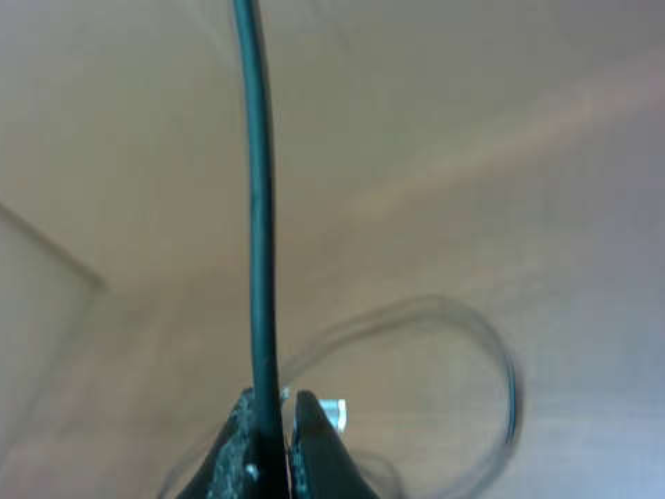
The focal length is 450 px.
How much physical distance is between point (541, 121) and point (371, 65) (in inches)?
8.35

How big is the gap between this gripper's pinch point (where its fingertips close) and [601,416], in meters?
0.323

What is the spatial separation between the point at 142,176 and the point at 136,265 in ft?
0.929

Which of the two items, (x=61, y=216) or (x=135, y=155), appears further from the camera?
(x=61, y=216)

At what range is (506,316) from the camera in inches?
16.69

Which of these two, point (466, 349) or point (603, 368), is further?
point (466, 349)

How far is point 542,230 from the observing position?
46.0 centimetres

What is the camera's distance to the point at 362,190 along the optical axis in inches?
27.16

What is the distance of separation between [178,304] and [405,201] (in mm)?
461

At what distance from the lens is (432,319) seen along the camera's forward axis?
1.536 feet

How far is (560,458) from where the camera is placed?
0.333 meters

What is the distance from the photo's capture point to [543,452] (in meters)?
0.340

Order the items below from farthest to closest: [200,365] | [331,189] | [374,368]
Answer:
[331,189] → [200,365] → [374,368]

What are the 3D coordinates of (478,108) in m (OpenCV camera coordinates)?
(0.183, -0.178, 0.586)

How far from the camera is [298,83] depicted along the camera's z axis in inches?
23.42

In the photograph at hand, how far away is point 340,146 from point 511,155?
232mm

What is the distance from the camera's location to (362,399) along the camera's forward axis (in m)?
0.456

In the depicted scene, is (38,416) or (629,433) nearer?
(629,433)

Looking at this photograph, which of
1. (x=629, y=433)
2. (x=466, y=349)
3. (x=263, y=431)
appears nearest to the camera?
(x=263, y=431)

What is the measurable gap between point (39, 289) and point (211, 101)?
2.298 feet

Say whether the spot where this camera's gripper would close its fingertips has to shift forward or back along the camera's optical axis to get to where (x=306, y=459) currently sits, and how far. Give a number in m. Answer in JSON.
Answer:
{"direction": "back", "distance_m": 0.030}

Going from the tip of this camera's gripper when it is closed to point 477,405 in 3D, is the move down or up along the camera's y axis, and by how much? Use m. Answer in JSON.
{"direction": "down", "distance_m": 0.096}

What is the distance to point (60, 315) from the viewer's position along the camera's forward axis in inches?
40.29

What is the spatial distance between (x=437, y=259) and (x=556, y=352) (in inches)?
6.51

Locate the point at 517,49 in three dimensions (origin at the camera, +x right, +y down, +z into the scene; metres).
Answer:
(0.207, -0.226, 0.524)

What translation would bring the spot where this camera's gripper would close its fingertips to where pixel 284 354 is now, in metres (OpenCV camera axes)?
(-0.052, 0.097, 0.467)

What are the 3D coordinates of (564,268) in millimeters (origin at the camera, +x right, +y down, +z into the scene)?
(206, 17, 422)
